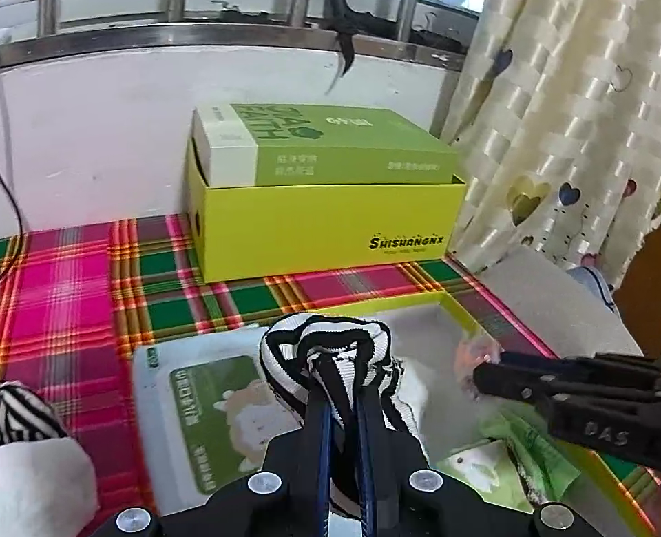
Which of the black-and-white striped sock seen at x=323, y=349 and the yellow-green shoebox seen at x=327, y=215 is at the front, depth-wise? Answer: the black-and-white striped sock
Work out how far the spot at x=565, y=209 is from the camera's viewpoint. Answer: 75.7 cm
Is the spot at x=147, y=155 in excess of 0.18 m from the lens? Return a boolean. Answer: true
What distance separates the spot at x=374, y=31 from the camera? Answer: 48.4 cm
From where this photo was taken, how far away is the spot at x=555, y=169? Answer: 51.4 cm
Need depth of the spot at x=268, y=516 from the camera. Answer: 7.1 cm
